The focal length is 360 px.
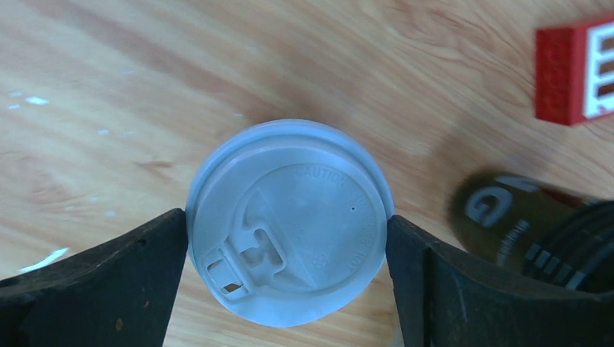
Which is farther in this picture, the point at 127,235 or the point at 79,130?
the point at 79,130

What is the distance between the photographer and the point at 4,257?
0.226 meters

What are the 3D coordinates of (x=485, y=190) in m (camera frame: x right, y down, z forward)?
(0.122, 0.011, 0.244)

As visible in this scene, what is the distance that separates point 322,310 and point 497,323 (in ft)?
0.309

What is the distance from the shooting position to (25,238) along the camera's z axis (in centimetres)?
22.5

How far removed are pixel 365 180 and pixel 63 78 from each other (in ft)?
0.603

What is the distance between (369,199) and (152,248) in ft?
0.260

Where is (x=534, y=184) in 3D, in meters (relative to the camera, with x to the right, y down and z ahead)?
(0.142, 0.007, 0.223)

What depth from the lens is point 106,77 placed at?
0.204 meters

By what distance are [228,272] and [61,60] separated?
160 mm

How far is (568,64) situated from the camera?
0.225 meters

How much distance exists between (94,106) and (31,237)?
0.099 meters

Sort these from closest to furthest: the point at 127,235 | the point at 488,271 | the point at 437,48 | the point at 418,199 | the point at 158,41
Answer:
the point at 488,271
the point at 127,235
the point at 158,41
the point at 437,48
the point at 418,199

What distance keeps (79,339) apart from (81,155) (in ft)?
0.566

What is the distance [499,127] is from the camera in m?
0.263

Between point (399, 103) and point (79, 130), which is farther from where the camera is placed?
point (399, 103)

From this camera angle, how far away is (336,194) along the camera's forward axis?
0.135m

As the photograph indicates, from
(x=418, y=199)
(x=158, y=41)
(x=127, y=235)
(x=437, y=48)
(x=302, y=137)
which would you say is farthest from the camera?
(x=418, y=199)

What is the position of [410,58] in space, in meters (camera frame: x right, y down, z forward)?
(0.068, -0.075, 0.234)

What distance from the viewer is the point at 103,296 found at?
84mm

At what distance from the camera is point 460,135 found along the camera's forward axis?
0.259 meters

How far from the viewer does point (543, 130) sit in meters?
0.270

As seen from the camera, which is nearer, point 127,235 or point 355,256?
point 127,235
